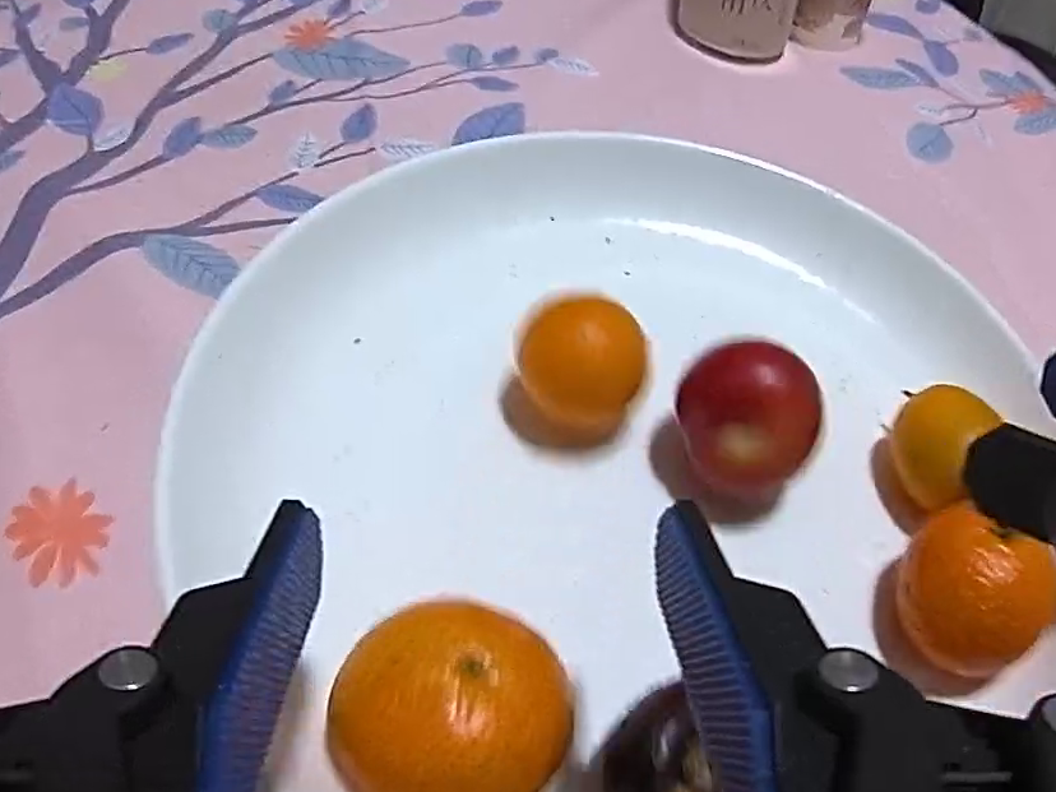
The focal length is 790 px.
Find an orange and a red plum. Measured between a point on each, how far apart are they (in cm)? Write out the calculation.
Orange: at (582, 361), depth ≈ 19.6 cm
Red plum: at (750, 418), depth ≈ 18.0 cm
Offset across the image ≈ 4.2 cm
Depth offset = 19.6 - 18.0 = 1.6 cm
Straight-line distance = √(offset across the image² + depth offset²) = √(4.2² + 1.6²) = 4.5 cm
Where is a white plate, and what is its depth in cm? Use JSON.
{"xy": [448, 240], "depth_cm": 25.5}
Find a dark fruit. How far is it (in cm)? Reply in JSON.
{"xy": [671, 776], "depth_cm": 13.4}
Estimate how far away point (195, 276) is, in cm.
25.6
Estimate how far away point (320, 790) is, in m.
0.126
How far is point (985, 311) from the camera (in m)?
0.224
